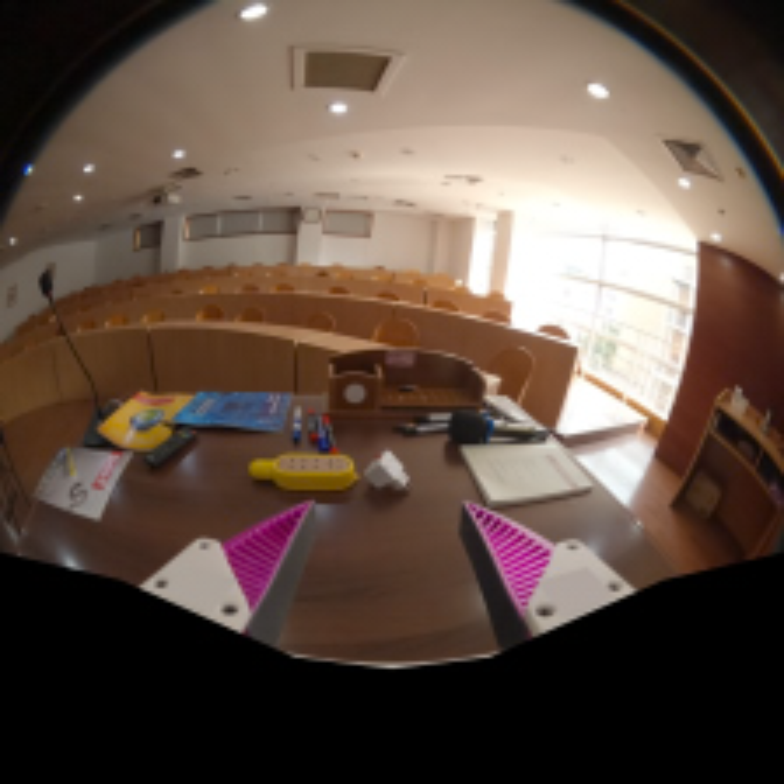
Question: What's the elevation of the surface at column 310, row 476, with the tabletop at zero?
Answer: 2.9 cm

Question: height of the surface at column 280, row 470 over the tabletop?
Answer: 3.3 cm

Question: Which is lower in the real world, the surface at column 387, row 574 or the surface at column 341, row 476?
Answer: the surface at column 387, row 574

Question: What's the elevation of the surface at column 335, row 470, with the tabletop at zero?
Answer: 3.2 cm

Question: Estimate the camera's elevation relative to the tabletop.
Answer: 35.2 cm

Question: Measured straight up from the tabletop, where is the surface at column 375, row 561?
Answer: 0.0 cm

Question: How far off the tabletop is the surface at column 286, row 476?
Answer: 2.7 cm

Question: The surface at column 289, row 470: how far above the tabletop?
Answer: 3.3 cm

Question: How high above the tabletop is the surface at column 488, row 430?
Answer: 4.0 cm

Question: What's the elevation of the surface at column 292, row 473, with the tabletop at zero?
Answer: 3.2 cm

